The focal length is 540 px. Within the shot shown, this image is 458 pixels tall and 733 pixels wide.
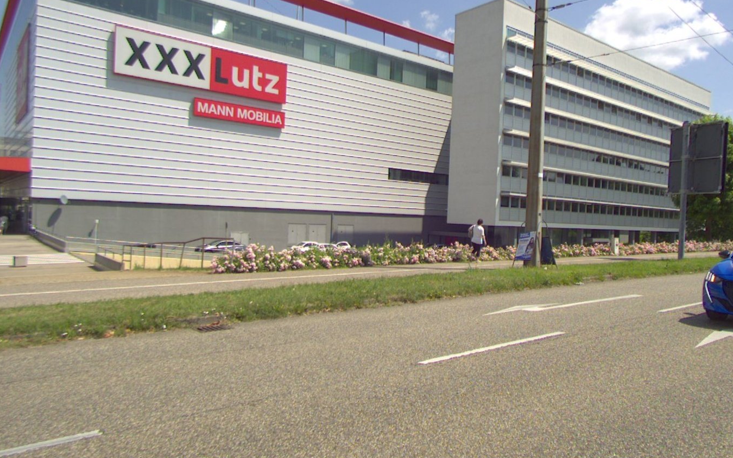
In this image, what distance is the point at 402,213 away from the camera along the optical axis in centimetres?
7364

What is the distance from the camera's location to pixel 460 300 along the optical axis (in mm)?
10556

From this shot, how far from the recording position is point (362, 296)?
9.83 meters

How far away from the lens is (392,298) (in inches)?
401

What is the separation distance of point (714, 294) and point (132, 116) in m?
53.3

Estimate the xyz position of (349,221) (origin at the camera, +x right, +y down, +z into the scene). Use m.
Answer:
(-2.05, -0.95, 68.50)

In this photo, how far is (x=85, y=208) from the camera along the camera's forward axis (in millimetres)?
50477

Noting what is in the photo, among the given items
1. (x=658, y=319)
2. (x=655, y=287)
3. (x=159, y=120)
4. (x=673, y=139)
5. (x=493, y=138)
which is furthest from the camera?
(x=493, y=138)

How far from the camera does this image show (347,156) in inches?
2661

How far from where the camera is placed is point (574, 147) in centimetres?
6832

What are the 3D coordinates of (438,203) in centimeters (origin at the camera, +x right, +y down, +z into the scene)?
(1045, -349, 7756)

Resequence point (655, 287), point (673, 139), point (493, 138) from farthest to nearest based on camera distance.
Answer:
point (493, 138), point (673, 139), point (655, 287)

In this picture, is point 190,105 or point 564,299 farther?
point 190,105

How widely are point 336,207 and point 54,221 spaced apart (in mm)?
30199

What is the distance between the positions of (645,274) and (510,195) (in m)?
46.0

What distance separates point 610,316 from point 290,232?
5617 cm

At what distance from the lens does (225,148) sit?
2286 inches

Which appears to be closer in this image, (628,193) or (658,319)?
(658,319)

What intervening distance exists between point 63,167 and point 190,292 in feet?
154

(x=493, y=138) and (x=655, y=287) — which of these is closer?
(x=655, y=287)

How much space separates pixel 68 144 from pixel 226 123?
1510cm

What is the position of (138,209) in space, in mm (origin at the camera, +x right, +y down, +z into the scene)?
(-22182, -1888, 53281)

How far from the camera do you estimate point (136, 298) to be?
8.62 meters
